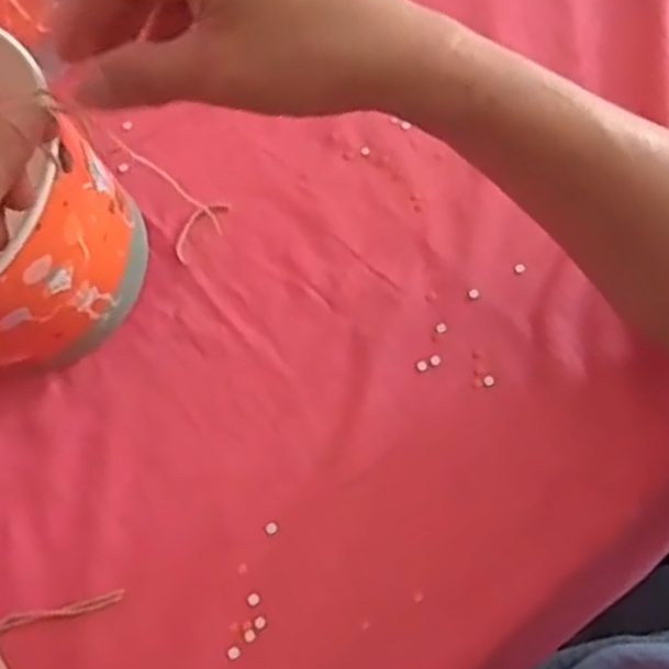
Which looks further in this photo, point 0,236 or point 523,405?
point 523,405

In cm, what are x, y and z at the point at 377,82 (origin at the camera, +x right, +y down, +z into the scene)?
(1.8, -9.9, 32.6)

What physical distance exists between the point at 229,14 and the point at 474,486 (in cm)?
26.4

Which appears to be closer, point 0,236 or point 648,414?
point 0,236

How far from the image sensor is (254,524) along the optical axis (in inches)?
18.08

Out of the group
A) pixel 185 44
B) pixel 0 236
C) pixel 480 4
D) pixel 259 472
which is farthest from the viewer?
pixel 480 4

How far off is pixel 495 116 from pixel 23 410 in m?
0.316

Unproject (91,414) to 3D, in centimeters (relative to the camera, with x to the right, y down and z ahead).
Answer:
(-13.0, 4.2, 49.4)

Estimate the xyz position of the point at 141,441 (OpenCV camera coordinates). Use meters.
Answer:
(-0.102, 0.056, 0.485)

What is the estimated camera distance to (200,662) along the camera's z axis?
1.426 ft

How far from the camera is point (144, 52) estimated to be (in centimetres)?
33.4

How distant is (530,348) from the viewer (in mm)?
472

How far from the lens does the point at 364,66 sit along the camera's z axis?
323mm

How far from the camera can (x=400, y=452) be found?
0.460 metres

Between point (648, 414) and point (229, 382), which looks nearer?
point (648, 414)

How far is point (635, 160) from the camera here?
0.336m

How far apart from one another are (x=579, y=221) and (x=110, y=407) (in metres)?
0.279

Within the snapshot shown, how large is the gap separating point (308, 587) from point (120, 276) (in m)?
0.191

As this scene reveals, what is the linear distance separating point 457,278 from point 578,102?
0.176 m

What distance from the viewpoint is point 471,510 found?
44.4cm

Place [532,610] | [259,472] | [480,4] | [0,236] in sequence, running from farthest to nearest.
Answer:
[480,4], [259,472], [532,610], [0,236]

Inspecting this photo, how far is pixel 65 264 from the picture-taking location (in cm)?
42.1

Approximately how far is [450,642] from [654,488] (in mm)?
130
